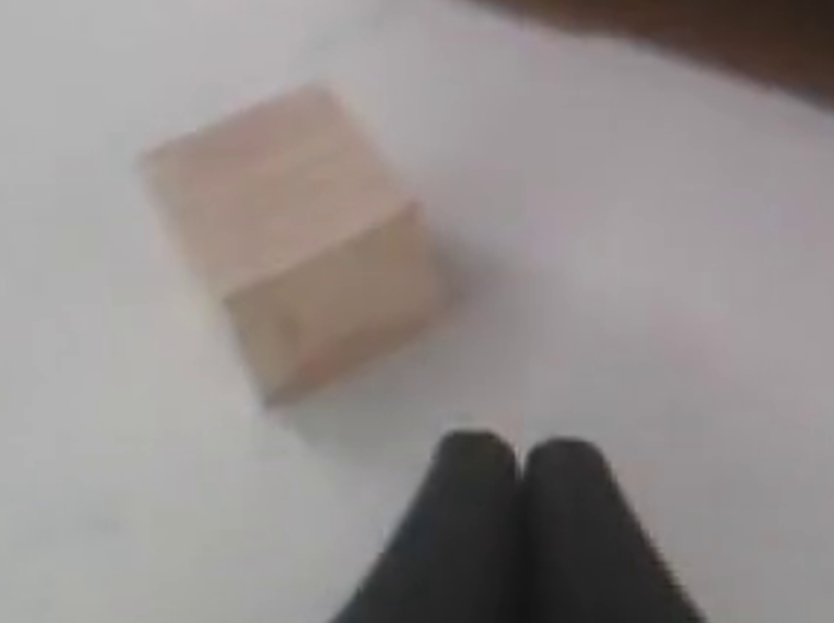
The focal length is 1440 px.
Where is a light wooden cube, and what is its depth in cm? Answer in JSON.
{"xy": [299, 226], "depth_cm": 38.8}
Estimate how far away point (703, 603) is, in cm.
37.9
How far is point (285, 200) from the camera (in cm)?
39.4
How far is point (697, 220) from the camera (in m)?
0.46
